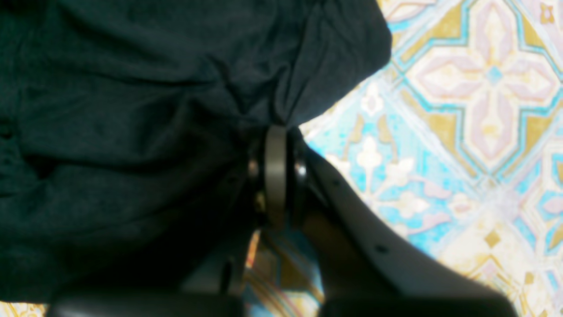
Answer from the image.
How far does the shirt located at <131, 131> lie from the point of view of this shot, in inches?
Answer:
4.4 inches
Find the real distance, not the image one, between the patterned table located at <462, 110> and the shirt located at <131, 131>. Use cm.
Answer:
16.2 centimetres
